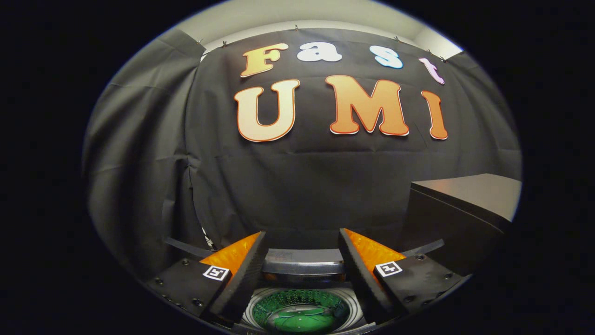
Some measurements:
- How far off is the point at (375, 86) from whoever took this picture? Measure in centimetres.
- 52.0 centimetres
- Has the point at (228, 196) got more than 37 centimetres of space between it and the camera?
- Yes
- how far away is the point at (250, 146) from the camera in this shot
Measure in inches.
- 24.7 inches
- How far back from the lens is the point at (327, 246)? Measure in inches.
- 25.0 inches
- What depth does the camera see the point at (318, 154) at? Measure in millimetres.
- 598 millimetres
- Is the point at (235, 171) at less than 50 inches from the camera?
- Yes
